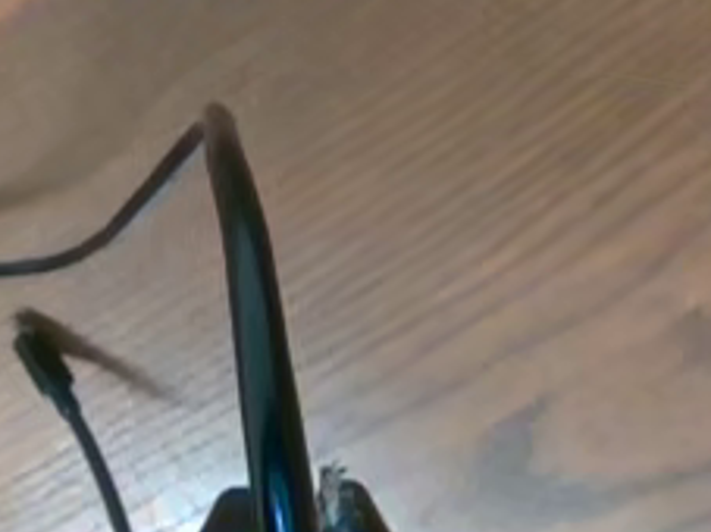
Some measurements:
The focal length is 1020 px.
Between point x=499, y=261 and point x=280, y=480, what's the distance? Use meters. 0.237 meters.
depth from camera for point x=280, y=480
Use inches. 3.6 inches.
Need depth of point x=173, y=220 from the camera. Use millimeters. 311 millimeters.
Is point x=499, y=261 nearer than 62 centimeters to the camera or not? Yes.
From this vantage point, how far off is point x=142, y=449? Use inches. 12.4 inches.
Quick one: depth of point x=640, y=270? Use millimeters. 326 millimeters.
